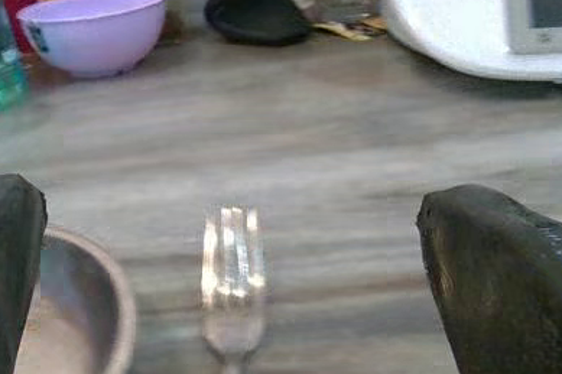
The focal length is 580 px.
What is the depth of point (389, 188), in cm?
30.7
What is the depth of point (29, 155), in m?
0.410
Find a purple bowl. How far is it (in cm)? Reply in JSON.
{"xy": [94, 33], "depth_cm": 51.1}
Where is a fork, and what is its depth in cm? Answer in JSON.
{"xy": [233, 253], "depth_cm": 26.8}
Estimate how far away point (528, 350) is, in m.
0.071
